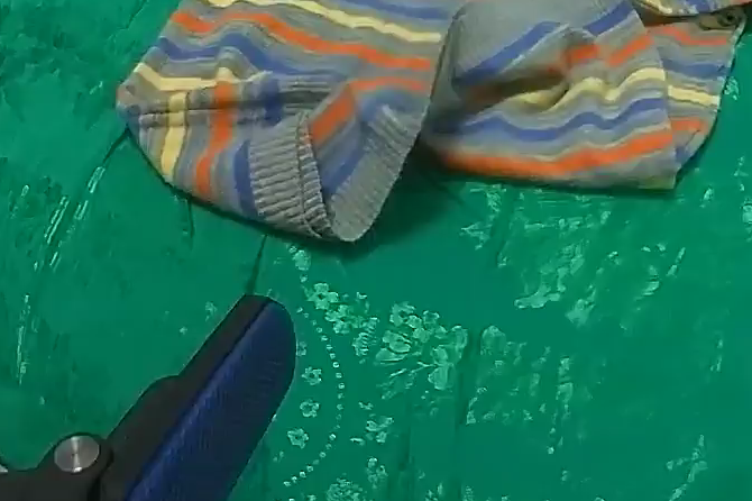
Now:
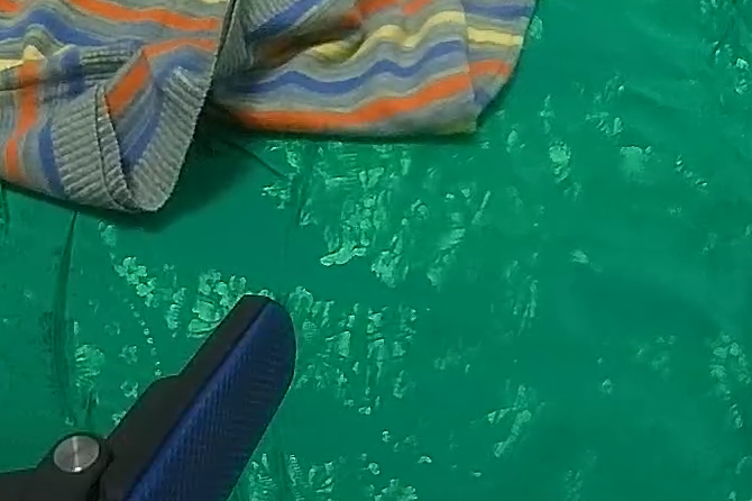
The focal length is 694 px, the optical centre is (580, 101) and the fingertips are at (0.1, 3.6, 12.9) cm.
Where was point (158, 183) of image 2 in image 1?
[358, 215]
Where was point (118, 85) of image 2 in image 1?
[321, 116]
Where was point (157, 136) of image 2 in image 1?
[360, 169]
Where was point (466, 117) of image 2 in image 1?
[666, 173]
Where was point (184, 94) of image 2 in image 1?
[392, 132]
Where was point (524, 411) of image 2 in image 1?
[701, 462]
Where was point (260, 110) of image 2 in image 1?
[464, 152]
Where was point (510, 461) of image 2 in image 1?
out of view
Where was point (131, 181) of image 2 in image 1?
[330, 210]
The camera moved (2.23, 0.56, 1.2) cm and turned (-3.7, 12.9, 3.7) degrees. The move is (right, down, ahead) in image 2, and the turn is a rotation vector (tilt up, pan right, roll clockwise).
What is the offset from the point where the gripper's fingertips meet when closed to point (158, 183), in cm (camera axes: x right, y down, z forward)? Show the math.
Match in image 1: (358, 215)
Lens distortion: too large to triangulate
Estimated depth ≈ 27.0 cm
Right of the camera ≈ -19.1 cm
Down from the camera ≈ 3.7 cm
Offset = (right, down, depth) - fingertips = (-19.1, 3.7, 27.0) - (0.1, 3.6, 12.9) = (-19.2, 0.1, 14.1) cm
Between the fingers? no
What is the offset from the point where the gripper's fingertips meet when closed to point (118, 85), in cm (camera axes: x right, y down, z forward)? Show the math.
Match in image 1: (321, 116)
Lens distortion: too large to triangulate
Estimated depth ≈ 27.5 cm
Right of the camera ≈ -21.9 cm
Down from the camera ≈ -0.7 cm
Offset = (right, down, depth) - fingertips = (-21.9, -0.7, 27.5) - (0.1, 3.6, 12.9) = (-22.0, -4.3, 14.6) cm
Between the fingers? no
